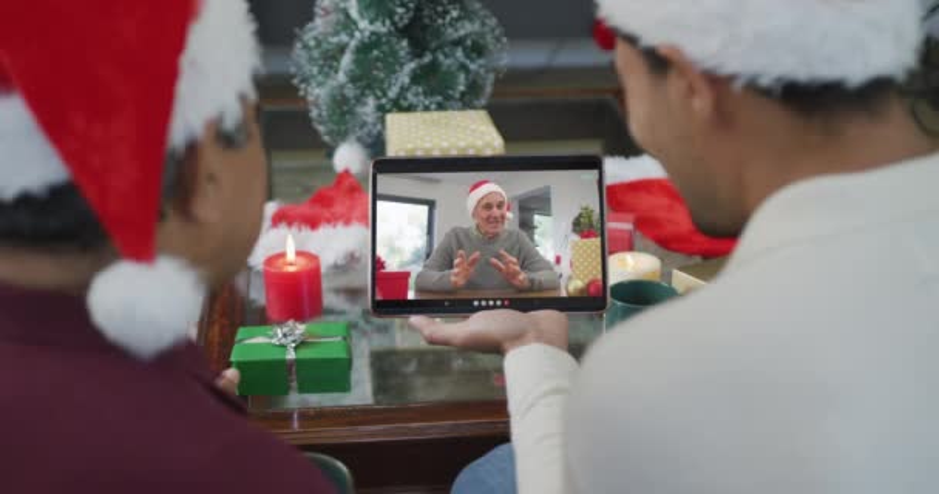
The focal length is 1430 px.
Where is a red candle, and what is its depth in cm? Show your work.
Location: (292, 286)
Edge pixels: (291, 236), (295, 320)
Span in pixels = sqrt((295 - 291)**2 + (320 - 236)**2) = 84 px
Physical span ~ 9.3 cm
Depth = focal length * physical span / span in pixels = 1430 * 9.3 / 84 = 158.3 cm
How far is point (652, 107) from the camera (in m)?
1.213
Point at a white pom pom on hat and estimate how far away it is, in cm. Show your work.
Location: (145, 304)
Edge pixels: (90, 312), (204, 294)
Span in pixels = sqrt((204 - 90)**2 + (312 - 294)**2) = 115 px
Physical span ~ 8.4 cm
Depth = focal length * physical span / span in pixels = 1430 * 8.4 / 115 = 104.5 cm
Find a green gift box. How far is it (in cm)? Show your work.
Location: (306, 365)
Edge pixels: (232, 363), (351, 357)
Span in pixels = sqrt((351 - 232)**2 + (363 - 357)**2) = 119 px
Physical span ~ 12.3 cm
Depth = focal length * physical span / span in pixels = 1430 * 12.3 / 119 = 147.8 cm
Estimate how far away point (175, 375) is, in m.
1.069
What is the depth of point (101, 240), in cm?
104.1
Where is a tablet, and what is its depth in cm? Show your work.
Location: (487, 233)
Edge pixels: (372, 240), (601, 230)
Span in pixels = sqrt((601 - 372)**2 + (240 - 230)**2) = 229 px
Physical span ~ 24.8 cm
Depth = focal length * physical span / span in pixels = 1430 * 24.8 / 229 = 154.9 cm
